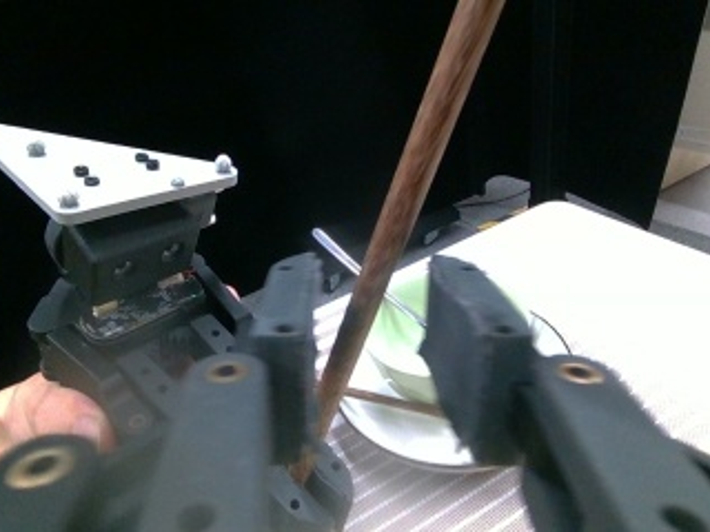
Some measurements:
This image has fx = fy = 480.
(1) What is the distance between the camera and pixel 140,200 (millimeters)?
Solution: 145
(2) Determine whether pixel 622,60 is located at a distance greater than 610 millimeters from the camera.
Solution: Yes.
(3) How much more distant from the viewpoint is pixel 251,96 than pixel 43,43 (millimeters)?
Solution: 274
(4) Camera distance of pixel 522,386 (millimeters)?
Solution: 77
